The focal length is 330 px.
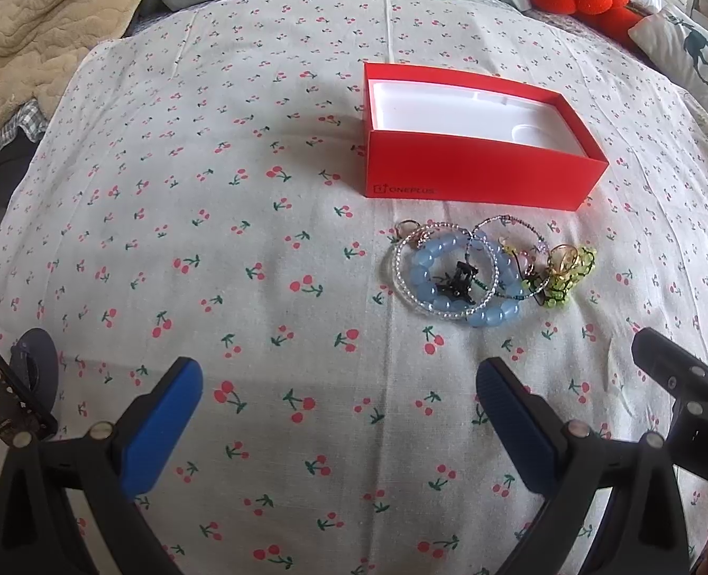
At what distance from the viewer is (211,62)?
1.024 ft

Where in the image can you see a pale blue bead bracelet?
(424,290)

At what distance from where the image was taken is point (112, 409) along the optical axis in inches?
5.63

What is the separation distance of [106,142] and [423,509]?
426 millimetres

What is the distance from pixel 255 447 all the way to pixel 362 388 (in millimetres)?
60

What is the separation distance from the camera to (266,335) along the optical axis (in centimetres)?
16.9

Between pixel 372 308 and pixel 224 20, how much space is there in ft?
1.534

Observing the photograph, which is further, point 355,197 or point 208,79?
point 208,79

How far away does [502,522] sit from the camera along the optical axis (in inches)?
4.55

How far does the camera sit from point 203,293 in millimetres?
179

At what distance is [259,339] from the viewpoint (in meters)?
0.168

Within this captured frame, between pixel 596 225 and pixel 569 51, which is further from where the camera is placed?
pixel 569 51

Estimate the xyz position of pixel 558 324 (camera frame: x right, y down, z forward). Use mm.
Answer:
(126, 24, 171)

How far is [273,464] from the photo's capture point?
0.135 m

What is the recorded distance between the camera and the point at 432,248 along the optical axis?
0.641 ft

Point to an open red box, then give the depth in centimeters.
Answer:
(477, 174), 19.1 centimeters

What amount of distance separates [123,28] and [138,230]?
643mm

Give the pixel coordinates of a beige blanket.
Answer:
(34, 37)

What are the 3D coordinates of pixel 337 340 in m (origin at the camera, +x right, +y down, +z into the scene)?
(-0.009, 0.028, 0.168)

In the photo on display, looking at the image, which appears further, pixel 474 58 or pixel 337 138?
pixel 474 58
